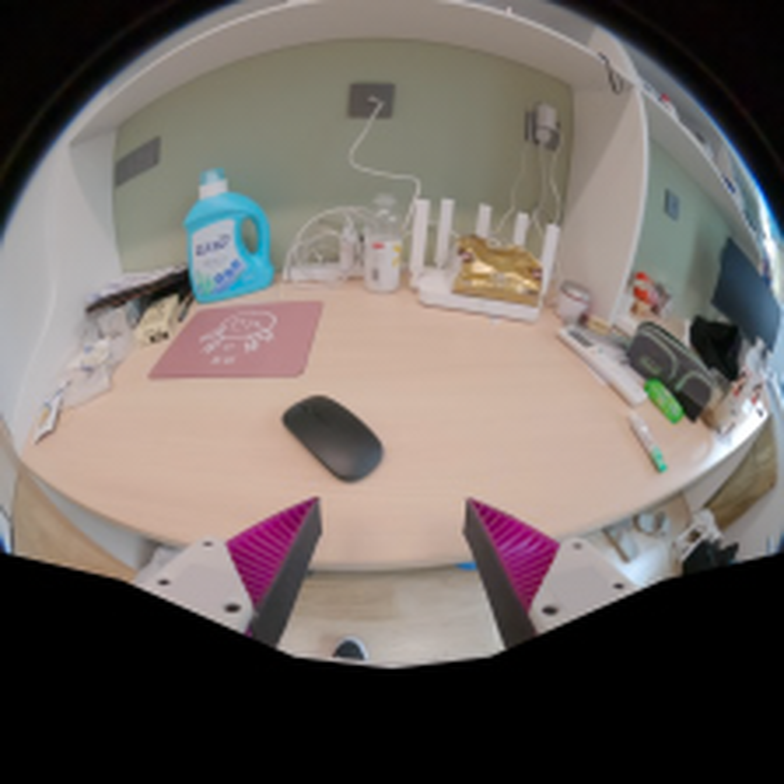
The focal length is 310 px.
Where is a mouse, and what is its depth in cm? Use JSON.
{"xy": [337, 435], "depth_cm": 27.8}
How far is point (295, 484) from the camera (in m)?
0.26
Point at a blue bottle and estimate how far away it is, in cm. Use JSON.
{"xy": [222, 264], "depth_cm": 48.5}
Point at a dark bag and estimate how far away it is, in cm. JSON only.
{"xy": [645, 344], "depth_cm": 38.2}
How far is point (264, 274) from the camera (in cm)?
55.0
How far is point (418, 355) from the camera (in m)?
0.41
